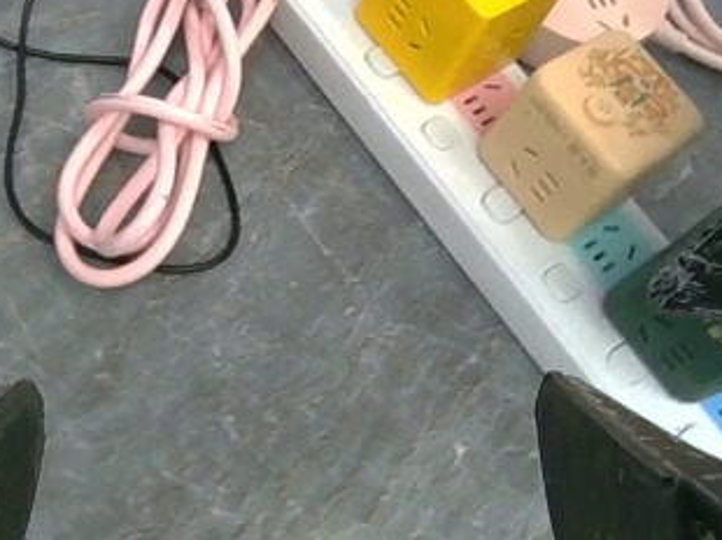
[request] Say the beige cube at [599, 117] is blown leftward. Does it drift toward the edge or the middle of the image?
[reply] The middle.
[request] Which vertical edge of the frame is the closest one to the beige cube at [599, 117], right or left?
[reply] Right.
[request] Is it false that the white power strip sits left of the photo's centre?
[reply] Yes.
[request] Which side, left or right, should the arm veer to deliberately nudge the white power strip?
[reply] Right.
